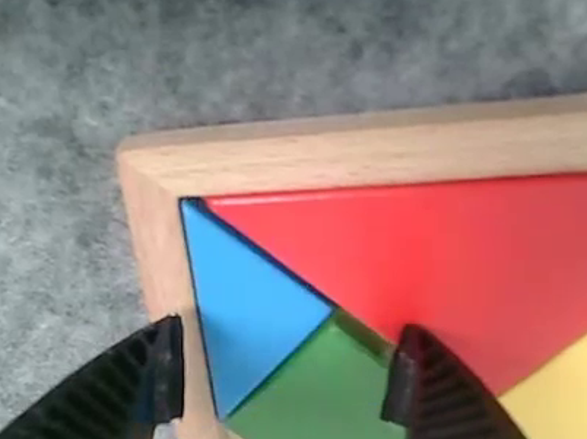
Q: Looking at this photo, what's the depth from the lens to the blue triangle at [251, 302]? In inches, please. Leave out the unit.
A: 4.9
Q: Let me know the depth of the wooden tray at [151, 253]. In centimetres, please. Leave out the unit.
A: 11.9
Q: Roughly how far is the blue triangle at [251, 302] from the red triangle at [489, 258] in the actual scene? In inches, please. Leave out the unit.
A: 1.7
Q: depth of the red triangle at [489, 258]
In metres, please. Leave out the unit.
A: 0.121
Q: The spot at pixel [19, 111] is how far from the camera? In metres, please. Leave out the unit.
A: 0.114
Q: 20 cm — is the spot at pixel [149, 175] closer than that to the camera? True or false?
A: true
